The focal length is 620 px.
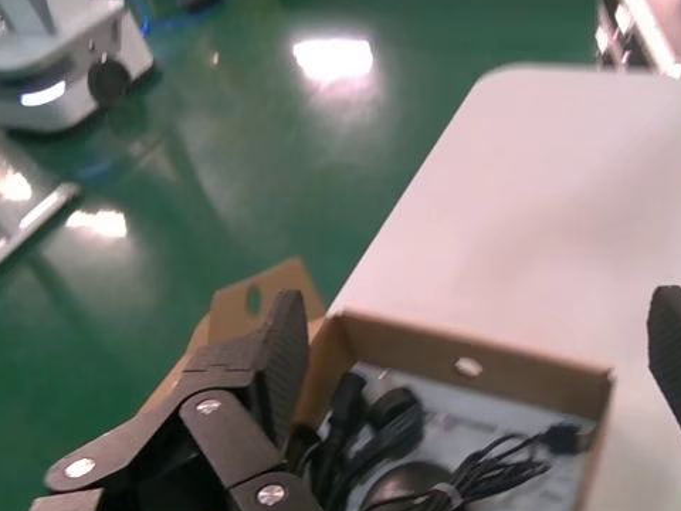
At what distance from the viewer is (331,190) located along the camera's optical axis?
2.00m

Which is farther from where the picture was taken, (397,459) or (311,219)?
(311,219)

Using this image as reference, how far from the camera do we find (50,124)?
2515 mm

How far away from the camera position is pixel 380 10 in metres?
2.88

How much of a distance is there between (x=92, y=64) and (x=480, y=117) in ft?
7.42

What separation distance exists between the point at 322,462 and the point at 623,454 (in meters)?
0.18

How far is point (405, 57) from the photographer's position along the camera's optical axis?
2548 millimetres

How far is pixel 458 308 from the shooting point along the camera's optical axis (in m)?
0.45

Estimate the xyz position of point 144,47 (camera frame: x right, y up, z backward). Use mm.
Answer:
(-794, 858, -2750)

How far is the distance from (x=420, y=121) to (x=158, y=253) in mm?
988

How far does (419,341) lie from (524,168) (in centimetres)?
23.1

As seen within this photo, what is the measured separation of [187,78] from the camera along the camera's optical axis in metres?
2.67

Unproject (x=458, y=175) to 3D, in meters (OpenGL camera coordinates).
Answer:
(0.109, 0.073, -0.558)

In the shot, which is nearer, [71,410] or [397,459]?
[397,459]

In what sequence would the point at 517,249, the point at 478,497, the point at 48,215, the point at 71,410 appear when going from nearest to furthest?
1. the point at 478,497
2. the point at 517,249
3. the point at 71,410
4. the point at 48,215

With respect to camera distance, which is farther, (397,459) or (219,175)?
(219,175)

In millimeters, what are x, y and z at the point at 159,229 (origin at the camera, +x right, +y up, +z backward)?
(-541, 77, -2005)

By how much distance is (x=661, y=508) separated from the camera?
12.09 inches

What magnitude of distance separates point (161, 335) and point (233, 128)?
3.122ft

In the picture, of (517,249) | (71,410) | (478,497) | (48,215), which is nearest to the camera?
(478,497)

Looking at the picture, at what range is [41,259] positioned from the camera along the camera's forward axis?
199.4 centimetres

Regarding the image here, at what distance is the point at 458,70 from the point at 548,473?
227.7 centimetres

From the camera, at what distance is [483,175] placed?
21.66 inches
